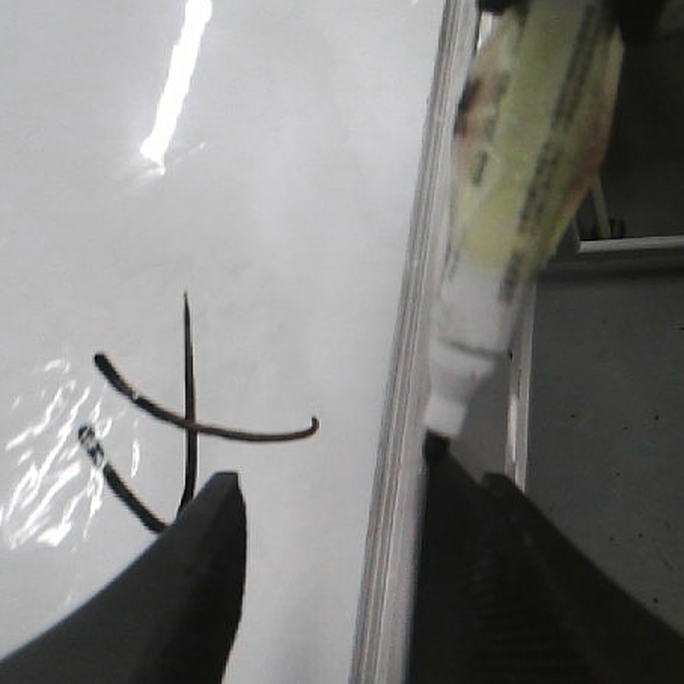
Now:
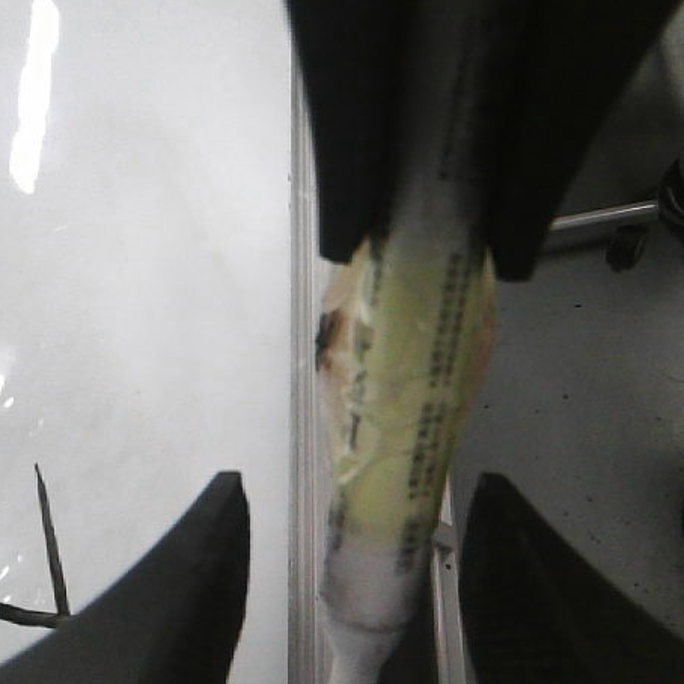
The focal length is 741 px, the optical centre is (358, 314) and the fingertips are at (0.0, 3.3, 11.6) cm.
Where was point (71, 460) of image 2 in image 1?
[213, 297]
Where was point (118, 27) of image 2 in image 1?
out of view
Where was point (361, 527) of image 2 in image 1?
[474, 253]
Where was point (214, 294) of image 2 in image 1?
[348, 188]
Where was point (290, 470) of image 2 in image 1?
[392, 355]
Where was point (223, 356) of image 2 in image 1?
[348, 243]
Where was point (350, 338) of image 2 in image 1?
[489, 91]
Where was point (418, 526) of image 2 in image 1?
[521, 261]
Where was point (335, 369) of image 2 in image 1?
[470, 128]
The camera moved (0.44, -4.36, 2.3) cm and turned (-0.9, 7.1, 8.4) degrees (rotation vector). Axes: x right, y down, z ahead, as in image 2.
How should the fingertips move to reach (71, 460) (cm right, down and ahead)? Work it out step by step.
Match in image 1: (213, 297)
Lens distortion: small
With the camera's turn undone = (213, 297) rotated by (0.9, -7.1, -8.4) degrees = (113, 314)
Parallax in y = 314 − 460 = -146 px
Pixels from centre = 314 − 314 = 0 px
Depth = (focal length × move down − pixels from centre × move ahead) / parallax = (741 × (-4.36) − 0 × 2.3) / (-146) = (-3230.76 − 0) / (-146) = -3230.76 / (-146) = 22.1 cm
Right of the camera = (x − centre x) × depth / focal length = (71 − 358) × 22.1 / 741 = -8.6 cm
Down from the camera = (y − centre y) × depth / focal length = (460 − 314) × 22.1 / 741 = 4.4 cm
From the fingertips = (right, down, depth) − fingertips = (-8.6, 4.4, 22.1) − (0.0, 3.3, 11.6) = (-8.6, 1.1, 10.5) cm
Between the fingers? no
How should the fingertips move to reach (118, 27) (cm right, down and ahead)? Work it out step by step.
Match in image 1: out of view, so can't triangulate
Depth by eye ≈ 28.5 cm
Right of the camera ≈ -9.1 cm
Down from the camera ≈ -10.9 cm
From the fingertips = (right, down, depth) − fingertips = (-9.1, -10.9, 28.5) − (0.0, 3.3, 11.6) = (-9.1, -14.2, 16.9) cm
Between the fingers? no
